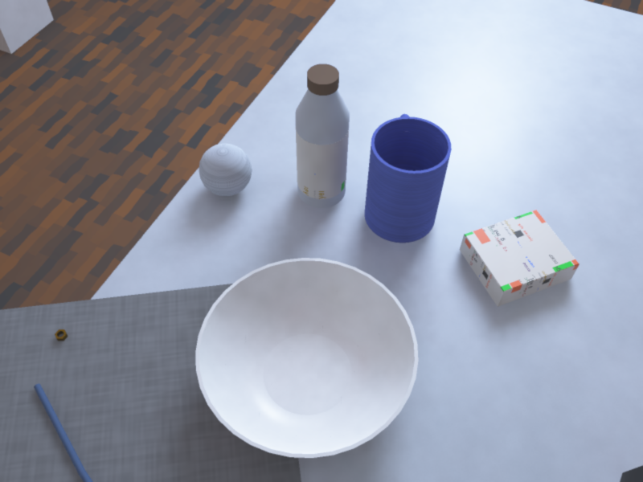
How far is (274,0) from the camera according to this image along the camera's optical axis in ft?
8.487

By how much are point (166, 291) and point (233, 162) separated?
150 mm

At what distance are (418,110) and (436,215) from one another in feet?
0.600

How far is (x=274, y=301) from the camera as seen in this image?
61.8 centimetres

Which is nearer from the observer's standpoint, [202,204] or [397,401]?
[397,401]

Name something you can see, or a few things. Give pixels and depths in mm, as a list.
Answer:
- bowl (306, 357): 603 mm
- ball (225, 169): 685 mm

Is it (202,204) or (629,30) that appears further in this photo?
(629,30)

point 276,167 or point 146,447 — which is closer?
point 146,447

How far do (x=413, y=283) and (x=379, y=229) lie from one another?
0.069 m

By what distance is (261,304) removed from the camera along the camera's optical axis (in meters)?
0.613

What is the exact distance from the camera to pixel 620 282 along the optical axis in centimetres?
66.3

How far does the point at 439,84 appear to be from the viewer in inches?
33.30

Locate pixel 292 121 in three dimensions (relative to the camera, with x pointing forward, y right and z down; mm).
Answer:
(801, -35, -145)

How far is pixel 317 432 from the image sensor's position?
1.814 feet

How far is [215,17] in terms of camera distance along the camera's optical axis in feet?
8.253

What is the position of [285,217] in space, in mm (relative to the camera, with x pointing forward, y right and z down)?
(710, -39, -26)

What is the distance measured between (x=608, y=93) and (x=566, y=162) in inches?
5.80

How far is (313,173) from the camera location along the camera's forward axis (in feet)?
2.220
